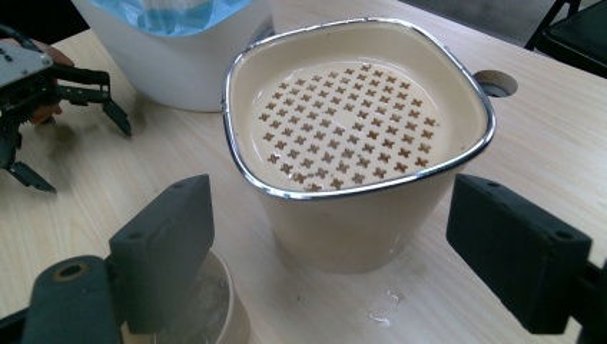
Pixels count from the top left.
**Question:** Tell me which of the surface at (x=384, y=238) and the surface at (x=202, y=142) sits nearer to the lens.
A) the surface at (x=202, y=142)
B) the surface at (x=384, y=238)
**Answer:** B

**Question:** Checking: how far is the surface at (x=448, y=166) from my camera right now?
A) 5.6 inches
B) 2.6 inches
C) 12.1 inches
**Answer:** A

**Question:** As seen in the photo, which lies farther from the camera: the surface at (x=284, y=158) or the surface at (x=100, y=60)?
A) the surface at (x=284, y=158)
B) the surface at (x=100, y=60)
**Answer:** B

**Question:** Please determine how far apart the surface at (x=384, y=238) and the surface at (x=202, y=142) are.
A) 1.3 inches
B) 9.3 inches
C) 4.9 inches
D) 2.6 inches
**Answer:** B

